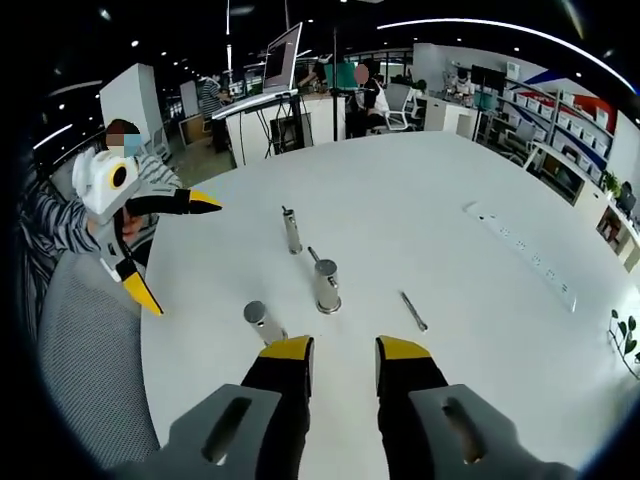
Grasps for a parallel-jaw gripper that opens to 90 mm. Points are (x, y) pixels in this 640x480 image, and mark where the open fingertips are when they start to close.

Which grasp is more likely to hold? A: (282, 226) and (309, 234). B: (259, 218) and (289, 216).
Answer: A

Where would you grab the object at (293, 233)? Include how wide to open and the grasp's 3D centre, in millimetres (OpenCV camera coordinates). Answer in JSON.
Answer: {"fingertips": [[278, 224], [309, 242]], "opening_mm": 57, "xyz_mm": [-51, -15, 261]}

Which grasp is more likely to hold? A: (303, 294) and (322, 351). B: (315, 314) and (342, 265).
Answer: B

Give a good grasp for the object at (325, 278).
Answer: [[307, 284], [352, 293]]

